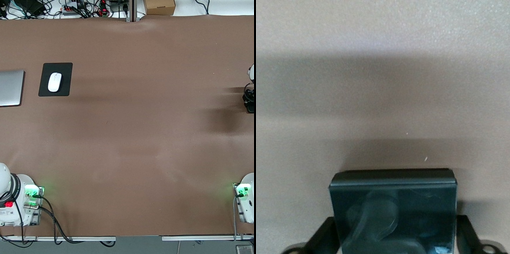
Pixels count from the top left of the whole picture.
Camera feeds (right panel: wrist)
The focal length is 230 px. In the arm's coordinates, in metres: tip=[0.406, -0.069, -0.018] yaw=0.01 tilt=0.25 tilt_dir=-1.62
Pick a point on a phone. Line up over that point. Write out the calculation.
Phone: at (394, 224)
Going straight down, the gripper lands at: (397, 222)
Error right in the picture ≈ 0.001 m
Error up in the picture ≈ 0.022 m
Picture right, in the arm's axes = (cos(yaw), sin(yaw)) = (cos(0.01), sin(0.01)) = (1.000, 0.010)
Picture up, in the arm's axes = (-sin(yaw), cos(yaw)) = (-0.010, 1.000)
Move = error right × picture right + error up × picture up = 0.001 × (1.000, 0.010) + 0.022 × (-0.010, 1.000) = (0.001, 0.022) m
New position = tip + move = (0.406, -0.069) + (0.001, 0.022) = (0.407, -0.047) m
Length of the move = √(0.001² + 0.022²) = 0.022 m
Lined up before the move (within 0.02 m)? 0.022 ≥ 0.02, so no
